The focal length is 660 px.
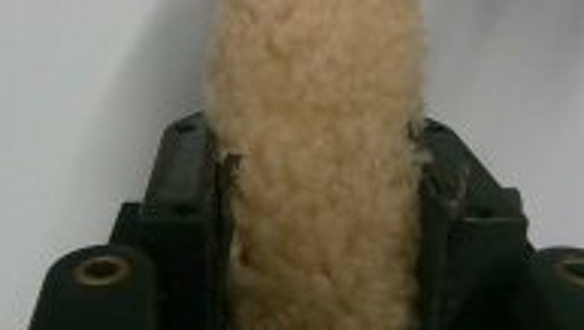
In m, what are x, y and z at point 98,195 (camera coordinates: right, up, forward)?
(-0.071, -0.011, 0.236)

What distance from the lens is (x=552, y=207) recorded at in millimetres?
219

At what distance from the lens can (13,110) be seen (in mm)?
253

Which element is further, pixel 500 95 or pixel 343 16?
pixel 500 95

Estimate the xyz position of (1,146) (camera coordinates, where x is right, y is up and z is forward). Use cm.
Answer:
(-11.4, 0.7, 24.8)

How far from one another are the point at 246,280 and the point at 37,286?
0.166m

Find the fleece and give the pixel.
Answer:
[322, 158]

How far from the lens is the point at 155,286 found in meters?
0.071

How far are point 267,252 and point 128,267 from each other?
0.066 feet

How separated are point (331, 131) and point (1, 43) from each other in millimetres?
223

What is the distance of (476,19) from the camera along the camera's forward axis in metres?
0.247

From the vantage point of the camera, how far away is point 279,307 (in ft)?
0.279

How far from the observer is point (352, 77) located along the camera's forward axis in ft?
0.290

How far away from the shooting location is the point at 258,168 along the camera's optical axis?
0.284 ft

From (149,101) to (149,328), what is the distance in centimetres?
19.4

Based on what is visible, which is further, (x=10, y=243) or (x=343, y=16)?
(x=10, y=243)

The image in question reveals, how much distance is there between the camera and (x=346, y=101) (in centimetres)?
8.8
